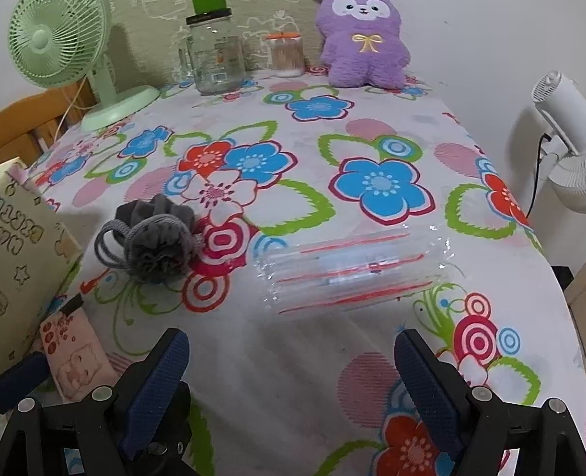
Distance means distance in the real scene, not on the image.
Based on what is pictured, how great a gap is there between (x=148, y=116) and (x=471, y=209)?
0.458 meters

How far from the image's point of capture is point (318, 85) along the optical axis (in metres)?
0.411

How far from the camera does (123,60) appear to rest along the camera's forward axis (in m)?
0.494

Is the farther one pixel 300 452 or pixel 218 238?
pixel 218 238

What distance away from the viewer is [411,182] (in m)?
0.221

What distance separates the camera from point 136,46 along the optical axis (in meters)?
0.472

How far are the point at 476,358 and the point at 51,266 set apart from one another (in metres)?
0.277

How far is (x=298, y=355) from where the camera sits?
13.4 centimetres

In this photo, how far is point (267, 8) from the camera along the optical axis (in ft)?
1.405

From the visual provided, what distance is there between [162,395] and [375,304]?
0.368ft

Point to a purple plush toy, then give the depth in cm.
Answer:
(362, 36), 35.1 cm

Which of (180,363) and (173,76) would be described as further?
(173,76)

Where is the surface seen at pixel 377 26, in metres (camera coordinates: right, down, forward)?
(0.126, -0.319, 0.345)

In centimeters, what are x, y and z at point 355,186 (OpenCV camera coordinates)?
(4.8, -4.0, 22.1)

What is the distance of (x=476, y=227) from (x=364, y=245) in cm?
10.0

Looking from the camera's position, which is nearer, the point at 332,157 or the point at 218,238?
the point at 218,238

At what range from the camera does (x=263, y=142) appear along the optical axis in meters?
0.283

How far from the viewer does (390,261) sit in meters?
0.147
